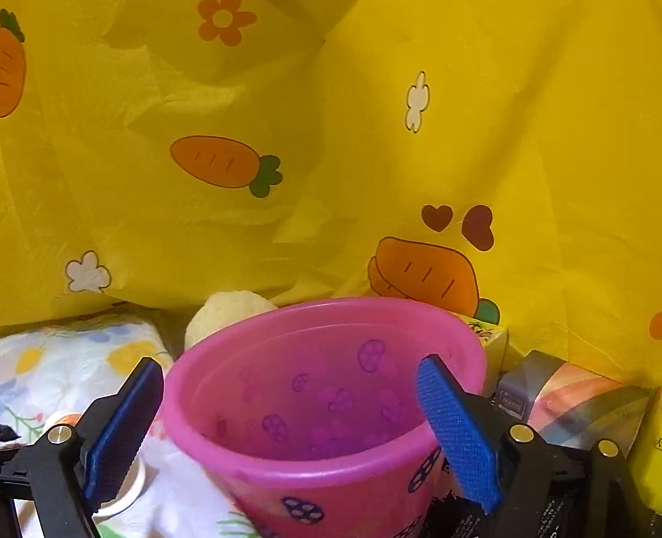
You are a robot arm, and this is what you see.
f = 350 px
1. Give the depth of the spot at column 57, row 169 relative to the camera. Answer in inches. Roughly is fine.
13
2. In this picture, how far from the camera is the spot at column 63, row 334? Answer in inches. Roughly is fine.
15
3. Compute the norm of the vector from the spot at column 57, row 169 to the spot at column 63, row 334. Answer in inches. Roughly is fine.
9
